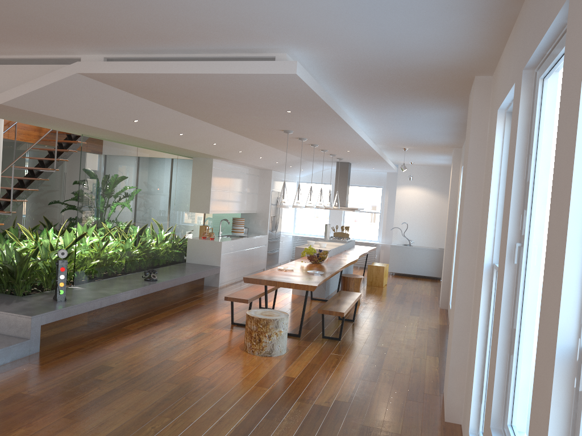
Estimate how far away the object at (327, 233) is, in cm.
1056.5
